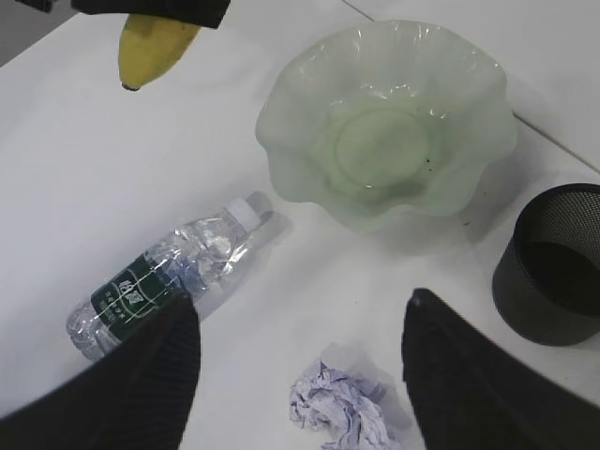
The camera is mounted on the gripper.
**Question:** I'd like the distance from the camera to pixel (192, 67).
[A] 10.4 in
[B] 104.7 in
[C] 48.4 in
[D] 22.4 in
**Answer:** D

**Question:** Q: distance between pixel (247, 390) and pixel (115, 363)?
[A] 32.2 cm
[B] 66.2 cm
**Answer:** A

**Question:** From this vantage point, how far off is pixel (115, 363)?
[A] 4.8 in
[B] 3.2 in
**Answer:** B

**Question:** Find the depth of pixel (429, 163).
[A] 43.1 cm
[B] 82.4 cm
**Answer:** A

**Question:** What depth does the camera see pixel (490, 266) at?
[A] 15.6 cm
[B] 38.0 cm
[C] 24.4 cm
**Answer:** B

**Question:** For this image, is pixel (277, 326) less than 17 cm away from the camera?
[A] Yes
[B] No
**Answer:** B

